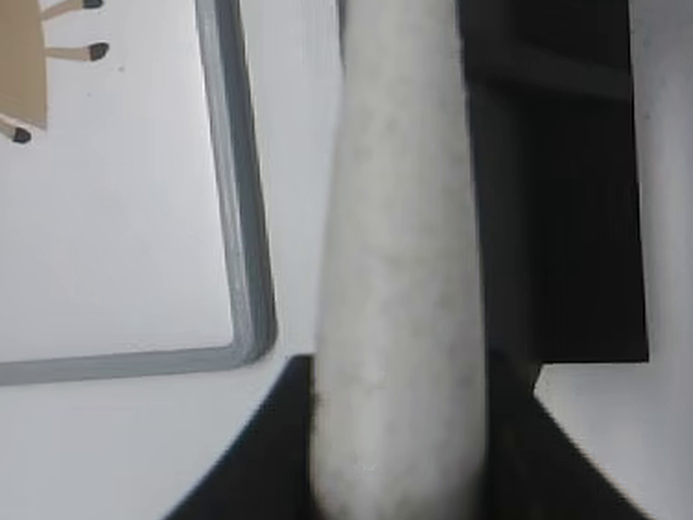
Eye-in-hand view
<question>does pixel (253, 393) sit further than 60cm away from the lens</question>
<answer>nope</answer>
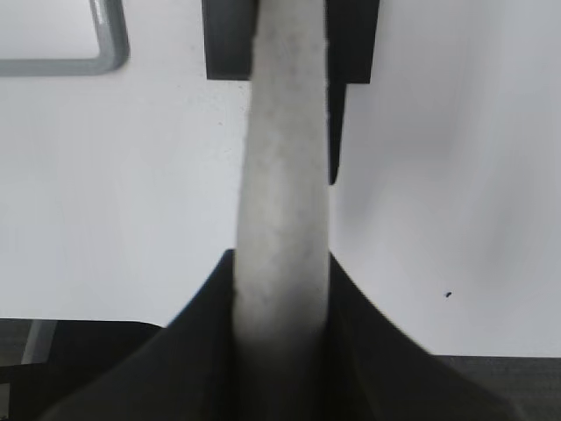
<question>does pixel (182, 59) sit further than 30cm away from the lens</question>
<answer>nope</answer>
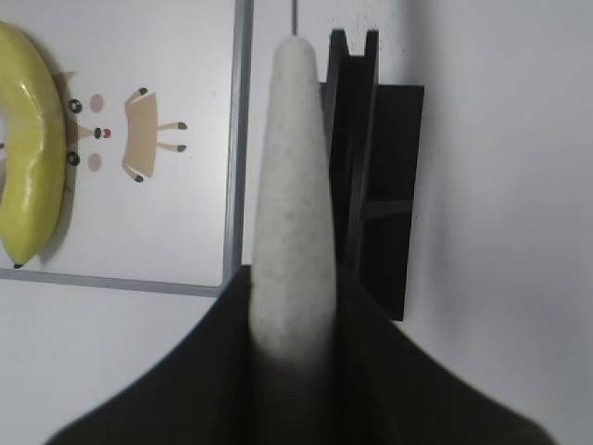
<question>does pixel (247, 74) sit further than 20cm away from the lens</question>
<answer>yep</answer>
